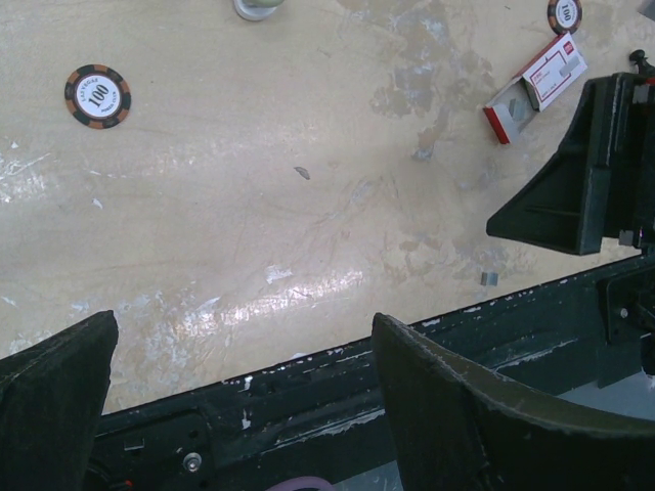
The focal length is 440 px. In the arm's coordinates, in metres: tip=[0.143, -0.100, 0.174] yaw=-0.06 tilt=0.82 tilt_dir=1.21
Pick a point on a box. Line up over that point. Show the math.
Box: at (555, 69)
Where the gripper would land: (179, 268)
Error right in the picture ≈ 0.328 m
Error up in the picture ≈ 0.171 m
Picture right, in the arm's axes = (cos(yaw), sin(yaw)) = (cos(-0.06), sin(-0.06)) = (0.998, -0.060)
Picture up, in the arm's axes = (-sin(yaw), cos(yaw)) = (0.060, 0.998)
Move = error right × picture right + error up × picture up = 0.328 × (0.998, -0.060) + 0.171 × (0.060, 0.998) = (0.338, 0.151) m
New position = tip + move = (0.143, -0.100) + (0.338, 0.151) = (0.481, 0.051) m
Distance to move = √(0.338² + 0.151²) = 0.370 m
Lined up to begin with (within 0.02 m)? 0.370 ≥ 0.02, so no
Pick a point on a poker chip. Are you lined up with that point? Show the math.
Poker chip: at (96, 87)
Where the gripper would land: (179, 268)
Error right in the picture ≈ -0.053 m
Error up in the picture ≈ 0.118 m
Picture right, in the arm's axes = (cos(yaw), sin(yaw)) = (cos(-0.06), sin(-0.06)) = (0.998, -0.060)
Picture up, in the arm's axes = (-sin(yaw), cos(yaw)) = (0.060, 0.998)
Move = error right × picture right + error up × picture up = -0.053 × (0.998, -0.060) + 0.118 × (0.060, 0.998) = (-0.046, 0.121) m
New position = tip + move = (0.143, -0.100) + (-0.046, 0.121) = (0.097, 0.021) m
Distance to move = √((-0.046)² + 0.121²) = 0.129 m
Lined up (within 0.02 m)? 0.129 ≥ 0.02, so no
